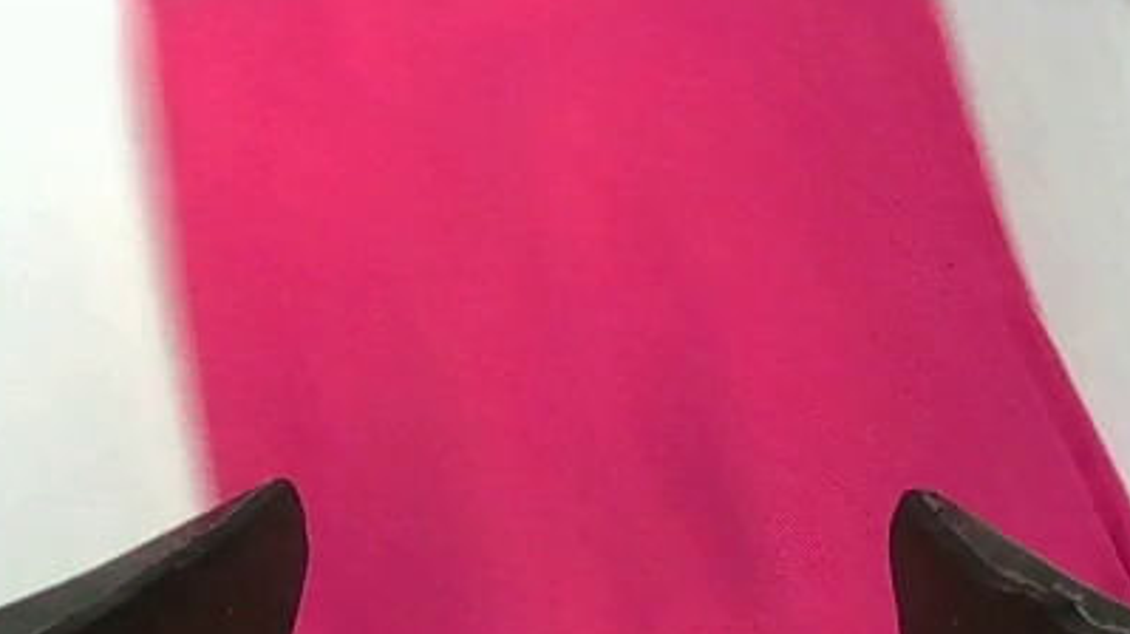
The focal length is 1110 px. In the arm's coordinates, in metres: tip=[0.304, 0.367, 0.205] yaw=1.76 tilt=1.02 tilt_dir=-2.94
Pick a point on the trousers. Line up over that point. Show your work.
Trousers: pixel (610, 408)
Going straight down, the gripper lands at: (635, 532)
Error right in the picture ≈ -0.008 m
Error up in the picture ≈ 0.035 m
Picture right, in the arm's axes = (cos(yaw), sin(yaw)) = (cos(1.76), sin(1.76)) = (-0.188, 0.982)
Picture up, in the arm's axes = (-sin(yaw), cos(yaw)) = (-0.982, -0.188)
Move = error right × picture right + error up × picture up = -0.008 × (-0.188, 0.982) + 0.035 × (-0.982, -0.188) = (-0.033, -0.014) m
Goal = tip + move = (0.304, 0.367) + (-0.033, -0.014) = (0.271, 0.353) m
Distance to move = √((-0.033)² + (-0.014)²) = 0.036 m
Lined up to begin with (within 0.02 m)? 0.036 ≥ 0.02, so no
